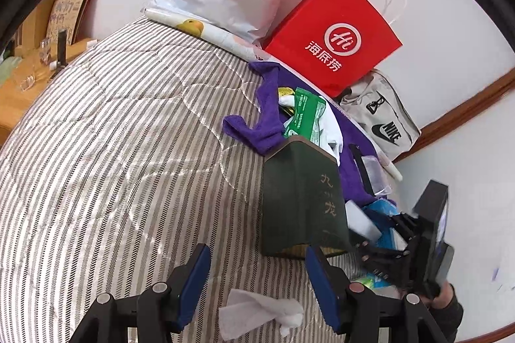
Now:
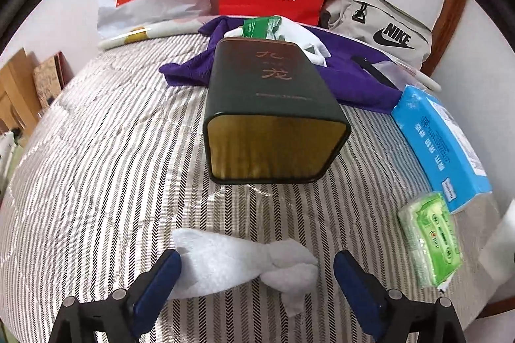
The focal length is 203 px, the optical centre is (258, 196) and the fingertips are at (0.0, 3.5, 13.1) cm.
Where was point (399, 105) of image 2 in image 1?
[368, 207]
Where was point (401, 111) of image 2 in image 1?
[366, 211]
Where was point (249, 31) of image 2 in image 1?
[299, 105]
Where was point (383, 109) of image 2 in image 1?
[356, 206]
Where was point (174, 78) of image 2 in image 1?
[234, 132]
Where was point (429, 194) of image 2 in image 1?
[366, 278]
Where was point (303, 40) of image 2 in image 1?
[331, 133]
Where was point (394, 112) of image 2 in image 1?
[361, 209]
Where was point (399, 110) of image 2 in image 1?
[366, 210]
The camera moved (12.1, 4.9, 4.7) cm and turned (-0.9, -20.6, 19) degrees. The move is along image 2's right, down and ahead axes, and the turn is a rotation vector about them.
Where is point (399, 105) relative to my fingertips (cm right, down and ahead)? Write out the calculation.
In image 1: (368, 207)
Lens distortion: too large to triangulate
Estimated depth ≈ 19.7 cm
Right of the camera ≈ 18.3 cm
Down from the camera ≈ -11.9 cm
Offset = (right, down, depth) − fingertips = (18.3, -11.9, 19.7) − (0.0, 3.5, 13.1) = (18.3, -15.4, 6.6) cm
Is that point where the fingertips would close? no
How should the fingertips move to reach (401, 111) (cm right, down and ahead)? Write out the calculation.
In image 1: (366, 211)
Lens distortion: too large to triangulate
Estimated depth ≈ 19.7 cm
Right of the camera ≈ 18.5 cm
Down from the camera ≈ -11.0 cm
Offset = (right, down, depth) − fingertips = (18.5, -11.0, 19.7) − (0.0, 3.5, 13.1) = (18.5, -14.5, 6.6) cm
Is that point where the fingertips would close? no
